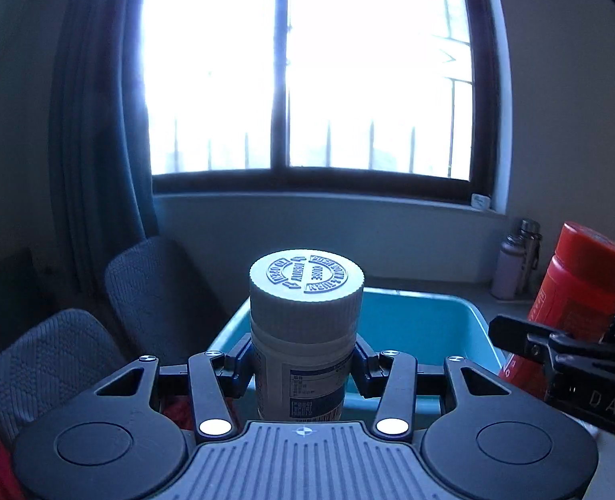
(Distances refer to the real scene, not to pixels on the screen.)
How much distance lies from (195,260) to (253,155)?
41.5cm

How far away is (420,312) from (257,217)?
61.8cm

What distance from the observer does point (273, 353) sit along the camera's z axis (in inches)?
3.83

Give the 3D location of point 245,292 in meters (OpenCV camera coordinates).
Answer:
(-0.214, 0.147, 1.008)

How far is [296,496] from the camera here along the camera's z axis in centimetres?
3.8

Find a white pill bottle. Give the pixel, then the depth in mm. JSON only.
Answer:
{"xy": [305, 332], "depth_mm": 91}

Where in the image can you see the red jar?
(577, 288)

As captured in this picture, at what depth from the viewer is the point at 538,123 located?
68.6cm

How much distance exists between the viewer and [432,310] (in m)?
0.420

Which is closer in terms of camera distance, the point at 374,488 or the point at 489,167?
the point at 374,488

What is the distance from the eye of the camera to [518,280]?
73.9cm

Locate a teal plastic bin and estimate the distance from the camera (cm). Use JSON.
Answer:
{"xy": [421, 324], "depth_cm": 42.6}

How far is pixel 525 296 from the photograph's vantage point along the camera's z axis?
744 mm

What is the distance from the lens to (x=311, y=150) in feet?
3.221

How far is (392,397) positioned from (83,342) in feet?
2.176

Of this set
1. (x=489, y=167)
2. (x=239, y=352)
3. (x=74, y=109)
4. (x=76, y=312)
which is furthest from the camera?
(x=489, y=167)

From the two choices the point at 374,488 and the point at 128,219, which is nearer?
the point at 374,488

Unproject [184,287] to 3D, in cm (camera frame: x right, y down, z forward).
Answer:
(-39.3, 11.7, 89.3)

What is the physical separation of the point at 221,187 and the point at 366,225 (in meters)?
0.511

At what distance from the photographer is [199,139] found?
0.981m
